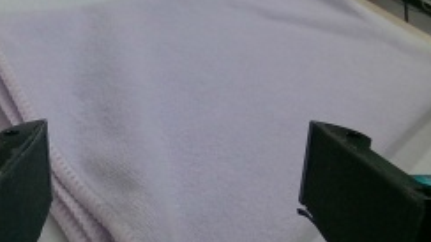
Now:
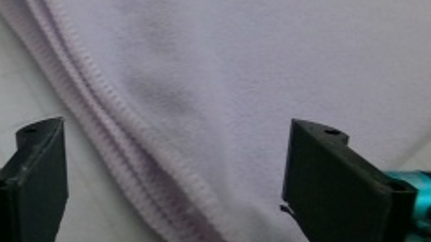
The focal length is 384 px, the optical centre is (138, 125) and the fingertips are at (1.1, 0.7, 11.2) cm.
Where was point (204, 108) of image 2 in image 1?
[149, 184]
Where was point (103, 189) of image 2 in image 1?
out of view
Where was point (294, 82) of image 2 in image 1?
[235, 149]
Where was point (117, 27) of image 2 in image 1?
[75, 112]
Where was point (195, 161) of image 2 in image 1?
[142, 232]
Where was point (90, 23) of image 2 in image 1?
[52, 109]
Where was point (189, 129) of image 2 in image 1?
[137, 204]
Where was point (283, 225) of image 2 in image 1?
out of view
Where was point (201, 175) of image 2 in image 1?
out of view
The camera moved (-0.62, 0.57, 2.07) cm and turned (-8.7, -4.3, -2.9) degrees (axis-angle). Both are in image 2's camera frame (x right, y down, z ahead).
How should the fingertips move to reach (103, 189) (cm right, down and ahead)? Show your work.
In image 1: out of view, so can't triangulate
Estimated depth: about 12.3 cm
Right of the camera = (x - centre x) * depth / focal length = (103 - 138) * 12.3 / 384 = -1.1 cm
Down from the camera = (y - centre y) * depth / focal length = (189 - 125) * 12.3 / 384 = 2.1 cm
Offset = (right, down, depth) - fingertips = (-1.1, 2.1, 12.3) - (1.1, 0.7, 11.2) = (-2.2, 1.4, 1.1) cm
Between the fingers? maybe
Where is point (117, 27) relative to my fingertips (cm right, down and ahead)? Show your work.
In image 1: (75, 112)
Lens distortion: small
Corrected for the turn = (75, 112) rotated by (8.7, 4.3, 2.9) degrees = (106, 51)
Disparity in y = 51 - 27 = 24 px
Pixels from centre = 51 - 125 = -74 px
Depth = (focal length * move down - pixels from centre * move ahead) / disparity = (384 * 0.57 - (-74) * 2.07) / 24 = (218.88 - (-153.18)) / 24 = 372.06 / 24 = 15.5 cm
Right of the camera = (x - centre x) * depth / focal length = (117 - 138) * 15.5 / 384 = -0.8 cm
Down from the camera = (y - centre y) * depth / focal length = (27 - 125) * 15.5 / 384 = -4.0 cm
Offset = (right, down, depth) - fingertips = (-0.8, -4.0, 15.5) - (1.1, 0.7, 11.2) = (-1.9, -4.7, 4.3) cm
Between the fingers? no
